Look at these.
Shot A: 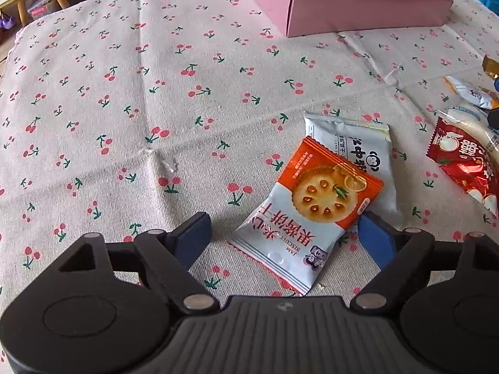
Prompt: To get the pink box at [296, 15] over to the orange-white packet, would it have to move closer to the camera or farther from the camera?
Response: closer

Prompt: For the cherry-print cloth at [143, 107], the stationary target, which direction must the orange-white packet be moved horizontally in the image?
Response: left

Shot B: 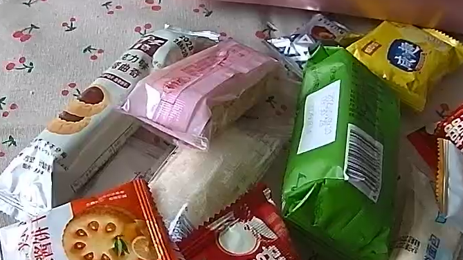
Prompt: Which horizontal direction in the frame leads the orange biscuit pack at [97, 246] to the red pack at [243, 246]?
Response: right

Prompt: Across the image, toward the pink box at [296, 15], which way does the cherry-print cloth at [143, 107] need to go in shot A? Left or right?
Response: right

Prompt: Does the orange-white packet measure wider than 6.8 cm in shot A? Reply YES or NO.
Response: NO

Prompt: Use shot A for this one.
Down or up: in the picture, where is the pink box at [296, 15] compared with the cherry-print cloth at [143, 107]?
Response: up

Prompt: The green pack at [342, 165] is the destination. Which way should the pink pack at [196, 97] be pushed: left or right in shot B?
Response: right

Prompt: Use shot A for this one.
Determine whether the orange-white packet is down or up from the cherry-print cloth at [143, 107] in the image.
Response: down

